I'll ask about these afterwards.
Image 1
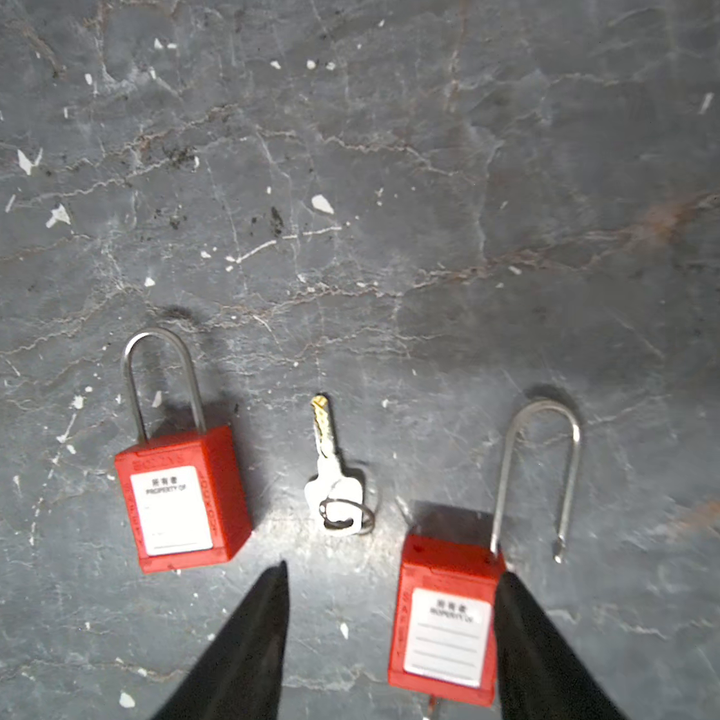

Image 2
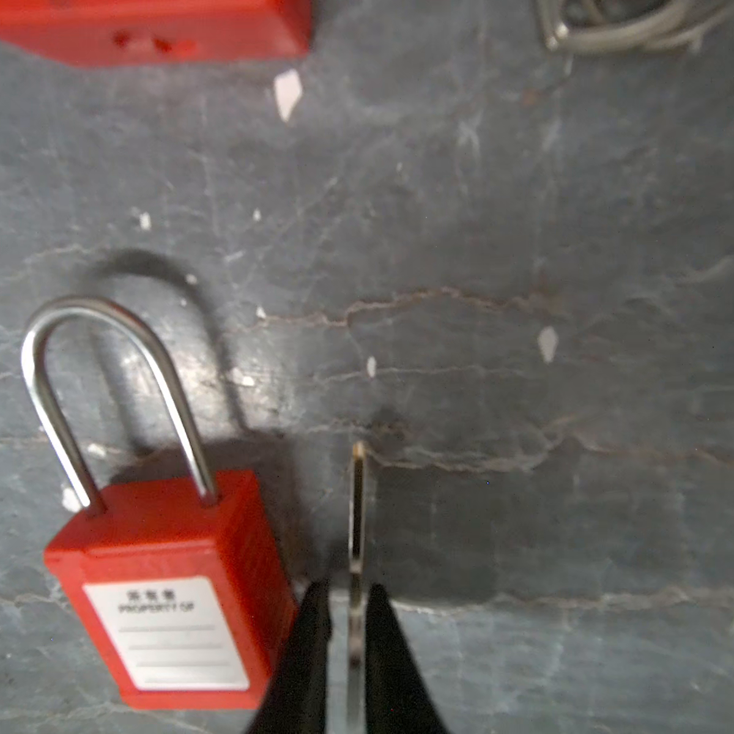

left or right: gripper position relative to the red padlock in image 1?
right
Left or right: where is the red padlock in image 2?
left
